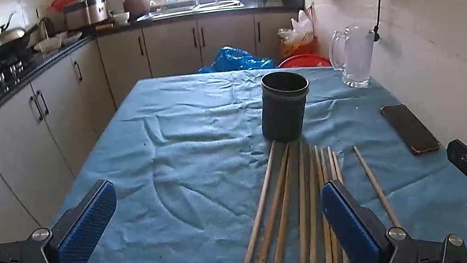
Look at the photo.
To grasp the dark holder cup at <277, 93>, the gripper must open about 71 mm.
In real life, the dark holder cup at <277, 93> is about 125 mm long.
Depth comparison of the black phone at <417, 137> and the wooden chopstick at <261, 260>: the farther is the black phone.
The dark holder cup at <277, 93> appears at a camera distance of 371 mm.
